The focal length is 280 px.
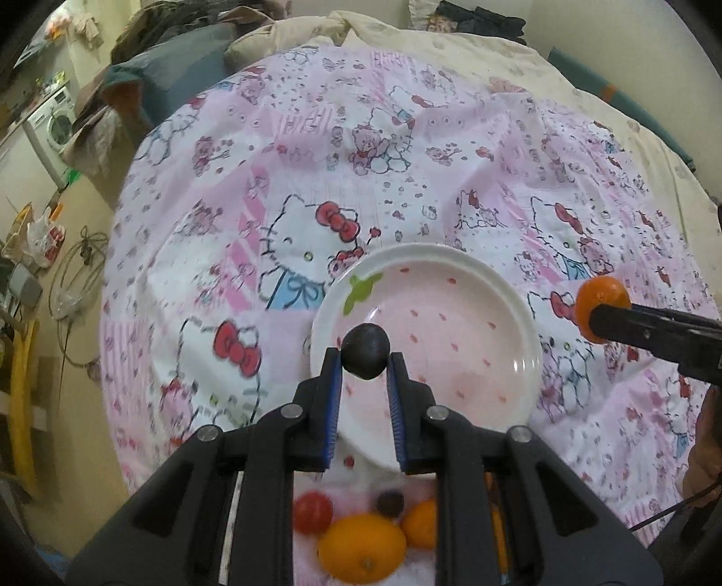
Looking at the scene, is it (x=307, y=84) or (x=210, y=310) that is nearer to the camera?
(x=210, y=310)

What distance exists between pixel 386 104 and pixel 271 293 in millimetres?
342

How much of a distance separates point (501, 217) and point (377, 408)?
269 millimetres

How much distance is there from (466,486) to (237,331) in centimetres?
19.9

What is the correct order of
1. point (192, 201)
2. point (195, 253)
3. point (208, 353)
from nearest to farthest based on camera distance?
point (208, 353), point (195, 253), point (192, 201)

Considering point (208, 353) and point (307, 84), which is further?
point (307, 84)

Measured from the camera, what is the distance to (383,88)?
40.6 centimetres

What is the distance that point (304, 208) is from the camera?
0.918 feet

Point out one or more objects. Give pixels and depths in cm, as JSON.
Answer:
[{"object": "bed", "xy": [474, 135], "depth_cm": 35.4}, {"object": "dark plum", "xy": [366, 350], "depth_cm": 11.7}, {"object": "empty pink plate", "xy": [519, 325], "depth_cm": 23.0}]

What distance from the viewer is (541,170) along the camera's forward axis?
1.123 ft

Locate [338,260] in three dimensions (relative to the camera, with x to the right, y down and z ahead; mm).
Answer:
(-23, -26, 258)

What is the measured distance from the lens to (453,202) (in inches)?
11.37

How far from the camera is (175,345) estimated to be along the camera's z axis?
188 millimetres

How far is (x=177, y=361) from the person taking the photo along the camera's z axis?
185 millimetres

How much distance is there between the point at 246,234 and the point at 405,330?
177 millimetres

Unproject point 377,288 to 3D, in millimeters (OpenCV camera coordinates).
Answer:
(13, -1, 247)

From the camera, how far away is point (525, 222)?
31.2cm

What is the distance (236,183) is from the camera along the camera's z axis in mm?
265
